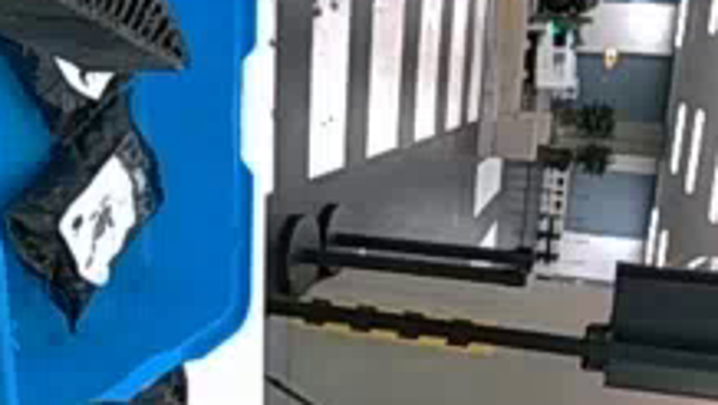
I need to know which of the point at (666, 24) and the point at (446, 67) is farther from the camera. point at (666, 24)
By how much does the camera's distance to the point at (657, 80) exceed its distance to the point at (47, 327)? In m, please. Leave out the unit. 9.67
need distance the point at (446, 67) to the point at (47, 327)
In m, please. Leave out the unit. 4.76
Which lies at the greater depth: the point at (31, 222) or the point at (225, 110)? point at (225, 110)
